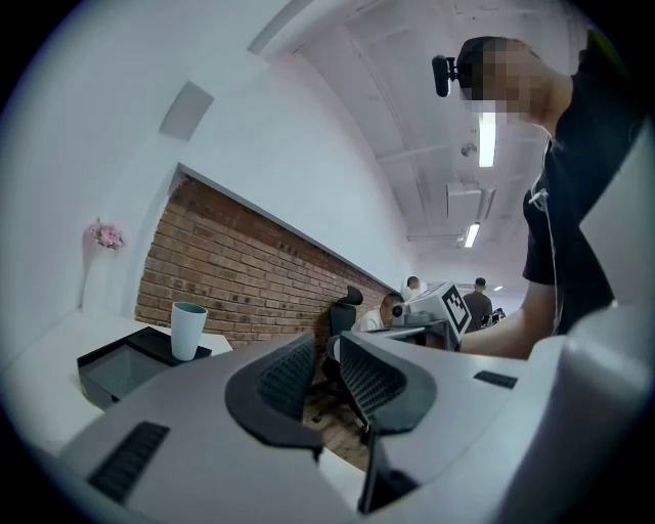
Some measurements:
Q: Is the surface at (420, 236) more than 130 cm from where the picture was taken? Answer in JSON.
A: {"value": true}
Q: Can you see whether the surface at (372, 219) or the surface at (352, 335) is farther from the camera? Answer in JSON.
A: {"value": "surface at (372, 219)"}
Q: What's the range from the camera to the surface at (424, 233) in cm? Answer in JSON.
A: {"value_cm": 331}
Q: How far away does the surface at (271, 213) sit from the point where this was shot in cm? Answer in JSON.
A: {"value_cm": 81}
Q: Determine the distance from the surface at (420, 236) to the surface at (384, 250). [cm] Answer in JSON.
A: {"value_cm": 182}
